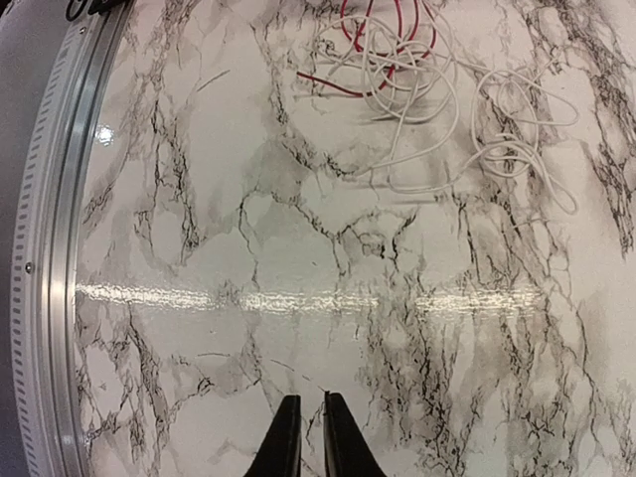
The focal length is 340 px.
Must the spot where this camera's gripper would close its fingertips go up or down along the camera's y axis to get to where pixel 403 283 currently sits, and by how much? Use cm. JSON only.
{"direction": "up", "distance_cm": 2.7}

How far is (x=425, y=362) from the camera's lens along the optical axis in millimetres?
162

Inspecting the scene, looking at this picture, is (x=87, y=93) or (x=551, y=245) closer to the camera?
(x=551, y=245)

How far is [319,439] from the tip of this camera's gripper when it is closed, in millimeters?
96

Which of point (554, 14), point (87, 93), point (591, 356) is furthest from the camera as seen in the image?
point (87, 93)

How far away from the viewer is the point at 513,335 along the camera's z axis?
0.501 ft

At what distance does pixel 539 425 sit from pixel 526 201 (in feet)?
0.411

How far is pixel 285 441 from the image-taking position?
0.225 feet

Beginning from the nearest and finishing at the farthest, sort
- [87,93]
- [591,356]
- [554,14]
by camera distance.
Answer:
[591,356]
[554,14]
[87,93]

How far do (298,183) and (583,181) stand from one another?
6.70 inches

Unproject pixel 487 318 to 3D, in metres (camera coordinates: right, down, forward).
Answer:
(0.092, 0.043, 0.158)

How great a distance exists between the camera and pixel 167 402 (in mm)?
193

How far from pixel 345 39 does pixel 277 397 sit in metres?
0.228

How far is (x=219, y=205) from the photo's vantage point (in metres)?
0.205

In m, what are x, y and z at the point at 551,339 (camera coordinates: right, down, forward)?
(0.129, 0.055, 0.146)

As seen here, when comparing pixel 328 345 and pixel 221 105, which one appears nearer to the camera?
pixel 328 345

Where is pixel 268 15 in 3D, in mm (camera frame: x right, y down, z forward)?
(-31, -168, 223)

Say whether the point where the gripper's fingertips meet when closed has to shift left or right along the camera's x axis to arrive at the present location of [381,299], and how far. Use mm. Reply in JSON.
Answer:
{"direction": "right", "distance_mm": 36}

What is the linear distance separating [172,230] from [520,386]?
227 mm

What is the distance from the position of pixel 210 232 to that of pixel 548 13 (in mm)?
286

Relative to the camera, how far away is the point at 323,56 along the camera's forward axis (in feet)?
0.672

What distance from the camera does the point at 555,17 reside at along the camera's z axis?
0.169 meters

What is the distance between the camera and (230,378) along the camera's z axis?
18.6cm

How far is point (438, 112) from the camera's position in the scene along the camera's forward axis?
0.592 ft

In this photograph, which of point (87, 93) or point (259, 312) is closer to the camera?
point (259, 312)

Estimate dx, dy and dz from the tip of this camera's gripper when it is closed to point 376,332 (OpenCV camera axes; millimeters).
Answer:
(33, -2, 77)

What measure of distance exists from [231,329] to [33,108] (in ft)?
1.213
